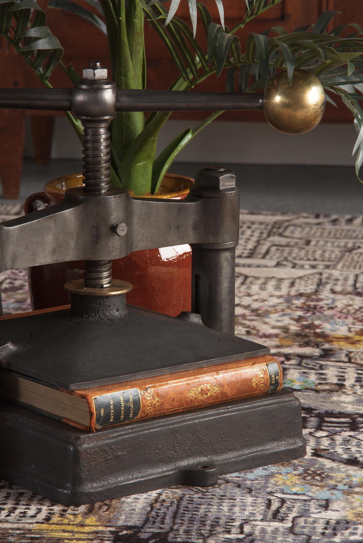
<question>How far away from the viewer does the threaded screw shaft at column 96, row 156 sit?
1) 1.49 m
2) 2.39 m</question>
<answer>1)</answer>
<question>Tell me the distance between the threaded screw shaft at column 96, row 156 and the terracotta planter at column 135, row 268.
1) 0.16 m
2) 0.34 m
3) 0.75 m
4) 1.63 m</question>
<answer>2)</answer>
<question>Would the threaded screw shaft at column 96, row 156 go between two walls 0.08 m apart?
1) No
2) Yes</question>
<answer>2)</answer>
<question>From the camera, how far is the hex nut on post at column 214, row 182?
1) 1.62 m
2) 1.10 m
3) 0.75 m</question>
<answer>1)</answer>
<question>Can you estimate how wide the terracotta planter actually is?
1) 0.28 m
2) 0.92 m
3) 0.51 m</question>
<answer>1)</answer>
